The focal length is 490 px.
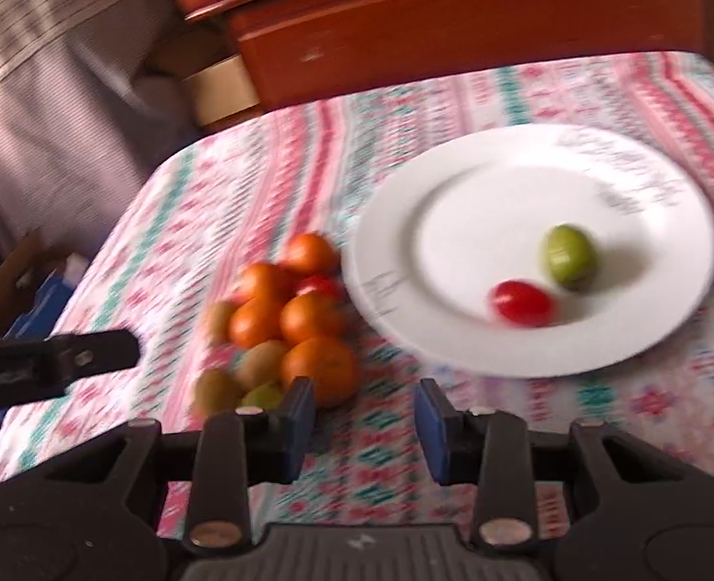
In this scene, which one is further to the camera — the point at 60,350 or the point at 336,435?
the point at 336,435

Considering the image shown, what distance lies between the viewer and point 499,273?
0.802ft

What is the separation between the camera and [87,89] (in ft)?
1.64

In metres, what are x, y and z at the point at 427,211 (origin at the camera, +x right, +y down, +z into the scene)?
(0.043, -0.048, 0.297)

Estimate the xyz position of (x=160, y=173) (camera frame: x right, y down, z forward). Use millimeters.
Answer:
(-201, -118, 465)

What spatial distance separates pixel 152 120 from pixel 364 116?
31.8 centimetres

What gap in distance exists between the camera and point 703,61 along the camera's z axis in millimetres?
328

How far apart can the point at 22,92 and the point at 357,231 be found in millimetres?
510

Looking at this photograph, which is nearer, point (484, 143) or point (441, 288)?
point (441, 288)

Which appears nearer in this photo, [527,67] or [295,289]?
[295,289]

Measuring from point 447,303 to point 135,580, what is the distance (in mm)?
208

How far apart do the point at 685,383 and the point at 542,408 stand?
0.214 feet

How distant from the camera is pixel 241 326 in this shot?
252 mm

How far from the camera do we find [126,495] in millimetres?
63

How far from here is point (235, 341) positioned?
26.5 centimetres

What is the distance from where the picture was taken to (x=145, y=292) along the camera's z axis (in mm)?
340

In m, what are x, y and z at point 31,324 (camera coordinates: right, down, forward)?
(-0.381, 0.043, 0.485)

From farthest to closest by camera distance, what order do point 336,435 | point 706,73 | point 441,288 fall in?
point 706,73
point 441,288
point 336,435

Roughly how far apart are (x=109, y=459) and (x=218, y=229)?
0.31m

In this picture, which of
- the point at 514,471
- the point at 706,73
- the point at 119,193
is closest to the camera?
the point at 514,471

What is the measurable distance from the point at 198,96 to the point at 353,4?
29.4cm

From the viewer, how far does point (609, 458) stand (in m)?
0.07

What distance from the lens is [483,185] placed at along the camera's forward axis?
0.30 m
